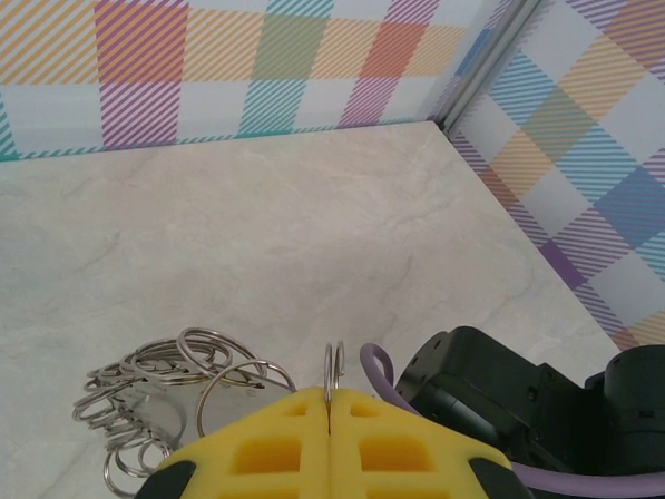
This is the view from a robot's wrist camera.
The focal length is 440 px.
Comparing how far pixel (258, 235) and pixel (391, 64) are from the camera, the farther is pixel (391, 64).
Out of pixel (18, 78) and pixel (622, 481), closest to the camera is pixel (622, 481).
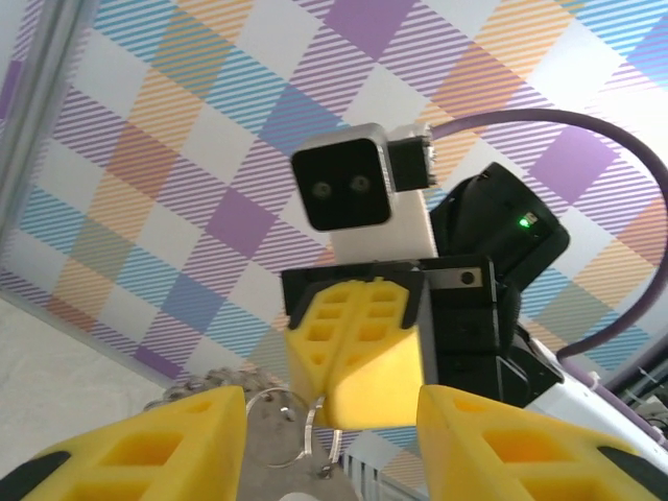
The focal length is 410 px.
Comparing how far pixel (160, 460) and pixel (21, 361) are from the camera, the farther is pixel (21, 361).
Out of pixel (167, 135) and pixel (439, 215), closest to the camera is pixel (439, 215).
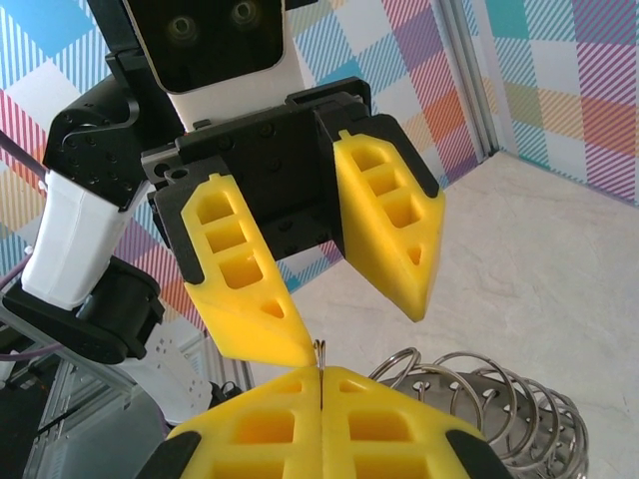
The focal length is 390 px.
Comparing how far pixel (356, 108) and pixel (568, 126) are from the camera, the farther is pixel (568, 126).
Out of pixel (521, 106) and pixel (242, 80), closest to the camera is pixel (242, 80).
